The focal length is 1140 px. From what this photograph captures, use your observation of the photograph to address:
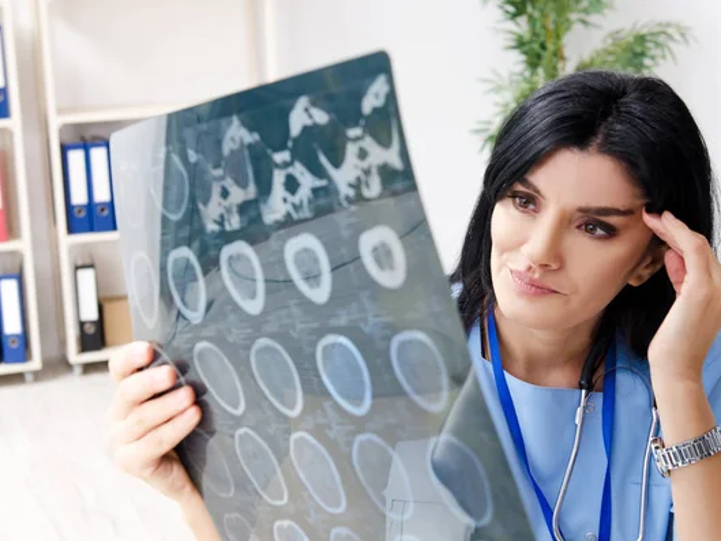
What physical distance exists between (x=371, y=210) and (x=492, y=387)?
0.59 metres

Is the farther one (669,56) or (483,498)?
(669,56)

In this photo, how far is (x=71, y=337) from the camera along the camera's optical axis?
155 inches

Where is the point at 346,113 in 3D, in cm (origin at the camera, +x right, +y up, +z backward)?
(-1, 8, -56)

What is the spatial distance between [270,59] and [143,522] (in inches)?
74.3

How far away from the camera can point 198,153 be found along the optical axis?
70 cm

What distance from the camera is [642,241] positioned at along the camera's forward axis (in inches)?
42.2

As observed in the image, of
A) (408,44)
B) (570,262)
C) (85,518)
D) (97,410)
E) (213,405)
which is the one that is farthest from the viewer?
(408,44)

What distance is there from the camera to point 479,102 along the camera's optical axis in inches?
176

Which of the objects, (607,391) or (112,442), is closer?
(112,442)

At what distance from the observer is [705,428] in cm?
100

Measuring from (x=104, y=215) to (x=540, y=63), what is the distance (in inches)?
64.2

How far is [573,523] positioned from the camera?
3.68ft

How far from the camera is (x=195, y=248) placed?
0.73 meters

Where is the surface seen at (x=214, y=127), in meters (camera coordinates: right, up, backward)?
(-0.09, 0.08, -0.67)

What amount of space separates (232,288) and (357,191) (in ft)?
0.55

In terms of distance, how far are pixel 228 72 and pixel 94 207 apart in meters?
0.77

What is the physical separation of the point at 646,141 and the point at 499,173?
0.46ft

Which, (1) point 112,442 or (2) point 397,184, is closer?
(2) point 397,184

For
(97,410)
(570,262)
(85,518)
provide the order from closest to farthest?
1. (570,262)
2. (85,518)
3. (97,410)

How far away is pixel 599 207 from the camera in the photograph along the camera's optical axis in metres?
0.99

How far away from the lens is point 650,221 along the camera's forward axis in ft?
3.44

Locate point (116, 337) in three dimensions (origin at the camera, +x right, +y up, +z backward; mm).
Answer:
(-863, -236, -4059)
